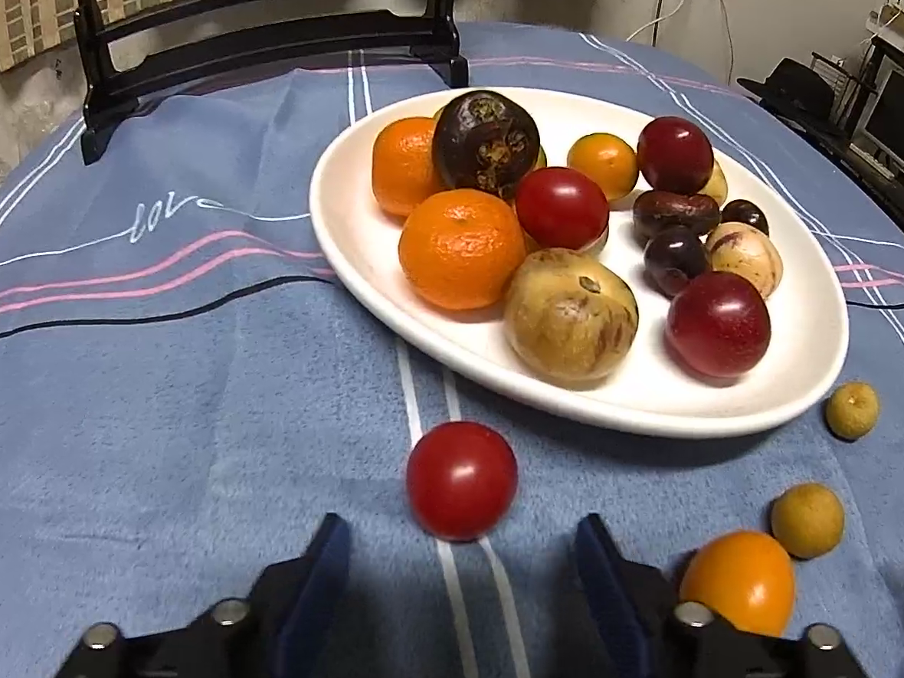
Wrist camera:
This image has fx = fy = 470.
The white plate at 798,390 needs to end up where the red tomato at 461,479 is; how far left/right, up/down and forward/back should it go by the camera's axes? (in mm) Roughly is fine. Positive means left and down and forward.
(+119, +23, -19)

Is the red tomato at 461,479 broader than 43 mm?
no

